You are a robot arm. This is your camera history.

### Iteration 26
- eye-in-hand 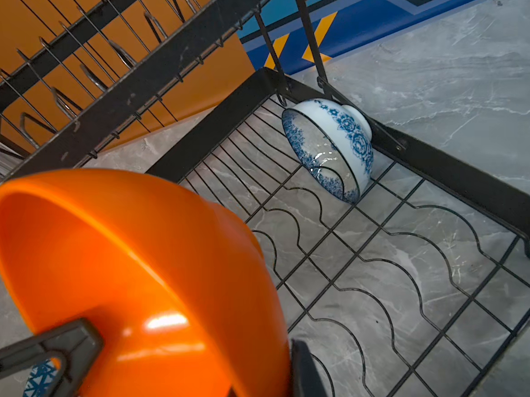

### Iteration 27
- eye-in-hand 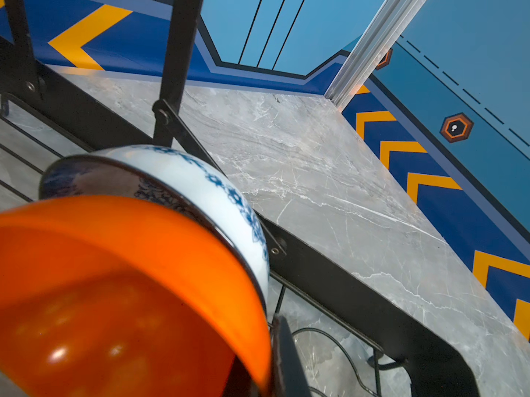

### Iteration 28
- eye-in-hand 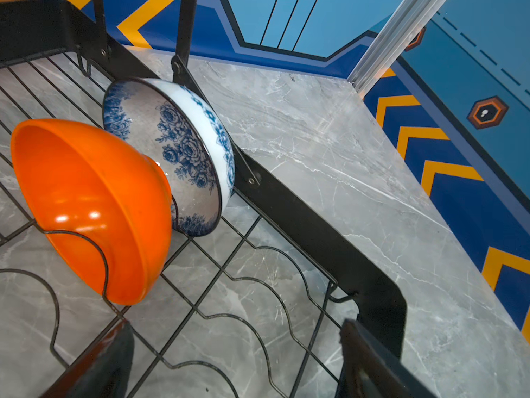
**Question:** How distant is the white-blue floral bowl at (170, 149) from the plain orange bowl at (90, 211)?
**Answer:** 3.4 inches

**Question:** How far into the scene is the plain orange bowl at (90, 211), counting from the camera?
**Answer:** 6.2 inches

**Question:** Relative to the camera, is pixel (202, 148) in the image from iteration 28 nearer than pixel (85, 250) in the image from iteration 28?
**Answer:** yes

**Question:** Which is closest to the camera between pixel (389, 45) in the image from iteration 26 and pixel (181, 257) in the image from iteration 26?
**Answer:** pixel (181, 257) in the image from iteration 26

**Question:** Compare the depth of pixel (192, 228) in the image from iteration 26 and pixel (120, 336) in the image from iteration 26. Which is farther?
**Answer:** pixel (120, 336) in the image from iteration 26

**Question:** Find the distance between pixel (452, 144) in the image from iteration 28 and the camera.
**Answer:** 18.2 inches

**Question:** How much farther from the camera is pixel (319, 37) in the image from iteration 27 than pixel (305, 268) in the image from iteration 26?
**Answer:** 3.7 inches

